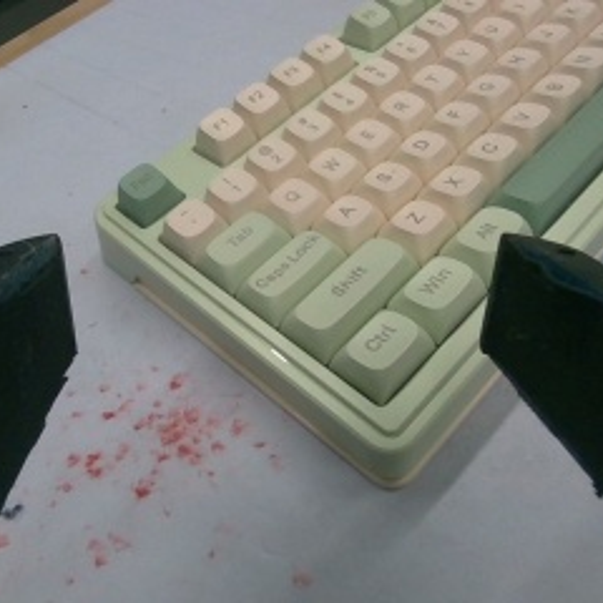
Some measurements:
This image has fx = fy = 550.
measured depth of the keyboard - 0.183 m.
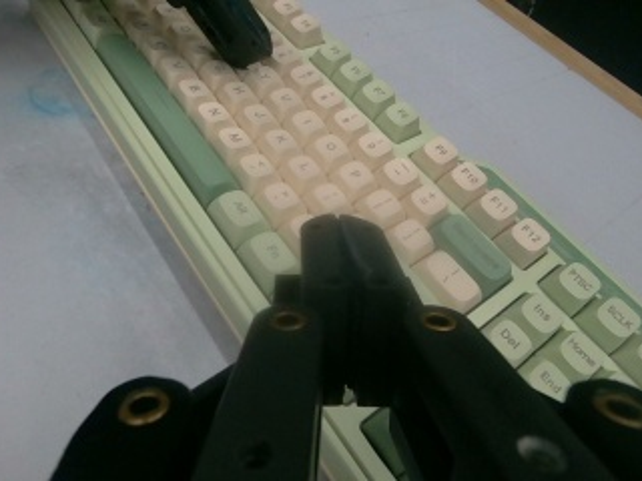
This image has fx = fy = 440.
measured depth of the green space bar - 0.183 m.
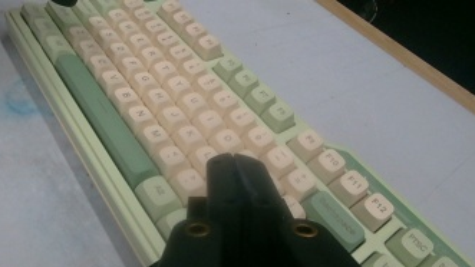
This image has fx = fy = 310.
measured depth of the keyboard - 0.204 m.
